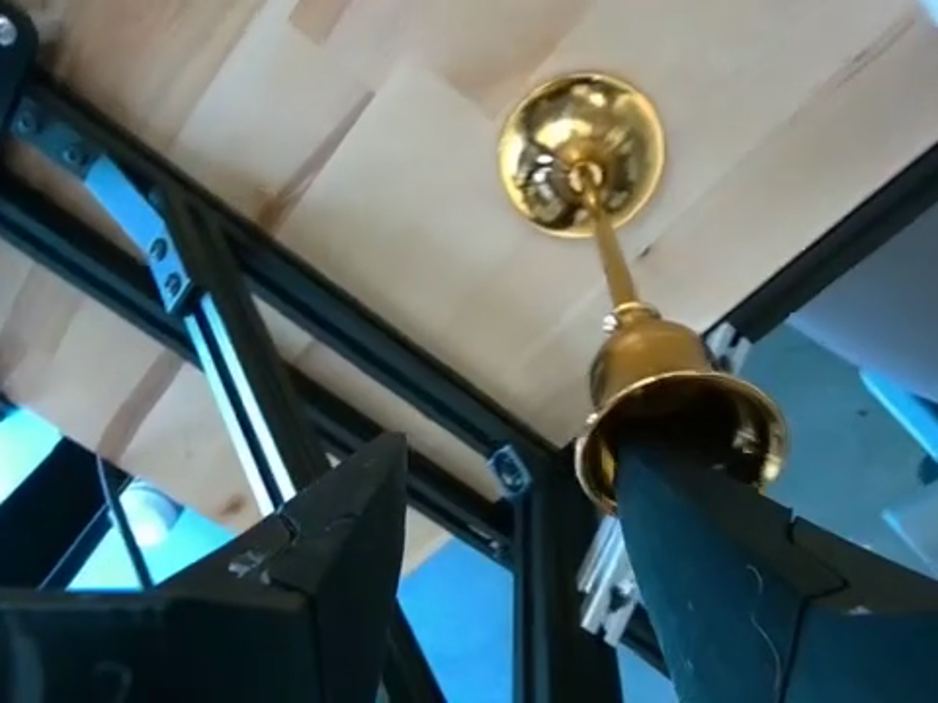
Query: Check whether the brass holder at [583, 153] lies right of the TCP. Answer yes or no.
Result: yes
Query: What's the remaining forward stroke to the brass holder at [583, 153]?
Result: 6.9 in or so.
